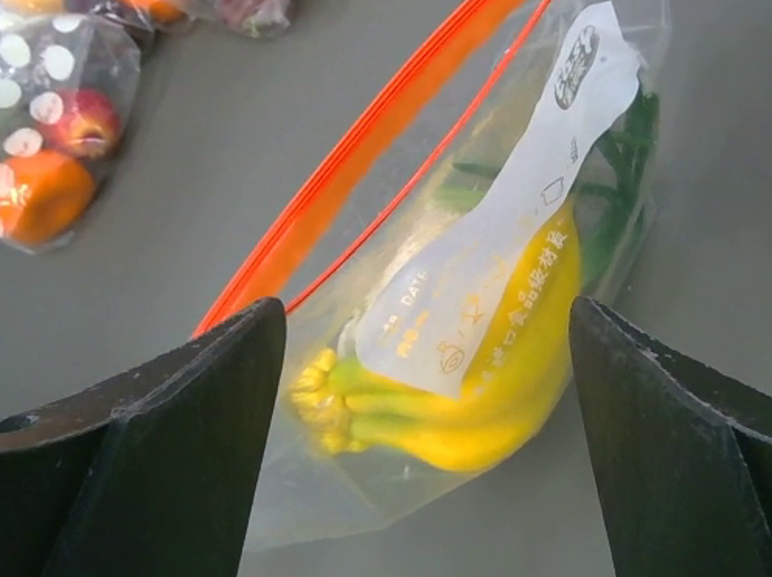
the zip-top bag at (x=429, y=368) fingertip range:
0.078 m
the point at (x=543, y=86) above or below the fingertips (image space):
above
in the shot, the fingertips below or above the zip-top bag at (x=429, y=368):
above
